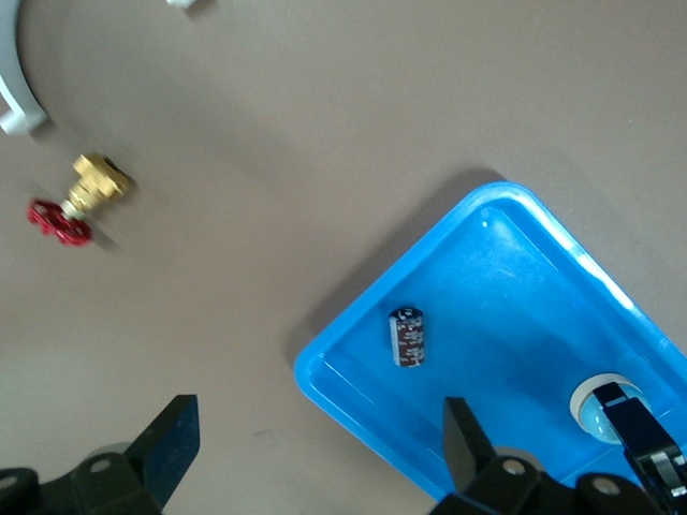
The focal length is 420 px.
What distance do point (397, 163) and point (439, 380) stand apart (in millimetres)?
212

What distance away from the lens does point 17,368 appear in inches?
17.00

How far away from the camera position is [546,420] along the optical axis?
0.41 meters

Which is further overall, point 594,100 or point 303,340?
point 303,340

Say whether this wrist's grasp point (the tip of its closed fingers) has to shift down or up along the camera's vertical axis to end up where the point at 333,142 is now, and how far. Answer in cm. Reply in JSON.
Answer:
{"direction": "up", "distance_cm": 16.1}

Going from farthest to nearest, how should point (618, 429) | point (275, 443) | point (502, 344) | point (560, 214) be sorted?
point (275, 443), point (502, 344), point (560, 214), point (618, 429)

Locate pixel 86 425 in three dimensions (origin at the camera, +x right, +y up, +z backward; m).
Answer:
(-0.285, -0.179, -0.451)

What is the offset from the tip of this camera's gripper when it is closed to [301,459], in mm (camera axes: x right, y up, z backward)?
(-40, -153, -286)

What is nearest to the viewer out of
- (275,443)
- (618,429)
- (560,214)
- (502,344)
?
(618,429)

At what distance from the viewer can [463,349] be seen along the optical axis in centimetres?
39.3

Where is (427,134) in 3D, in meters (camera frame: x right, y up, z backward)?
(0.065, 0.103, -0.336)

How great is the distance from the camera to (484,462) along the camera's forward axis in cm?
11.2

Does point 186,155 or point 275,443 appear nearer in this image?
point 186,155

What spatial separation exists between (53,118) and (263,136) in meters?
0.18

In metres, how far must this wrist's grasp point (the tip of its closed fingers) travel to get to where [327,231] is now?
0.22

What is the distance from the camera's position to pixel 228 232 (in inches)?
14.66

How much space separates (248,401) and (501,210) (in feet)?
1.01

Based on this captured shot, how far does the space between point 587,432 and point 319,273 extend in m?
0.31

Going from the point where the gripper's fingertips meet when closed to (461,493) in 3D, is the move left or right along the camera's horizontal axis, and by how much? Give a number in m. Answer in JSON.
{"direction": "right", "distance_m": 0.035}

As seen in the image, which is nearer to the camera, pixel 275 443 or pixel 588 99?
pixel 588 99

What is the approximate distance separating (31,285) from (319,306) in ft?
0.92

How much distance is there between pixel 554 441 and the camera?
1.383 ft

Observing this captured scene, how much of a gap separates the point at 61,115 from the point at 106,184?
7.4 centimetres

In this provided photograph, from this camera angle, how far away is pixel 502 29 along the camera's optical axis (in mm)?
309

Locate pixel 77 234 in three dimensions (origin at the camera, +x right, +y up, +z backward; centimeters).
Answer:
(-22.7, 2.3, -34.9)

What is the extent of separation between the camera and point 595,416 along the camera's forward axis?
362 mm

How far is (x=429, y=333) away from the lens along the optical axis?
15.34 inches
